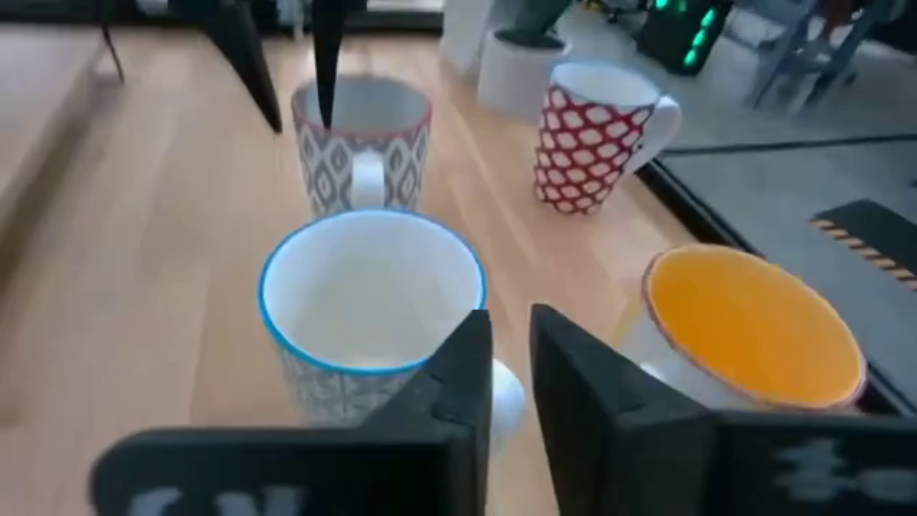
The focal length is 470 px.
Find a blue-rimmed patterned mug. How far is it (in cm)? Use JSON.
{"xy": [374, 284], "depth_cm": 21.2}
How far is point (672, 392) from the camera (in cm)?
6.7
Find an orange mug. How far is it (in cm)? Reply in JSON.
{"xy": [731, 330], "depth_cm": 22.5}
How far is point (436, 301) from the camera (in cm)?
19.0
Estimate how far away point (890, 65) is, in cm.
381.9
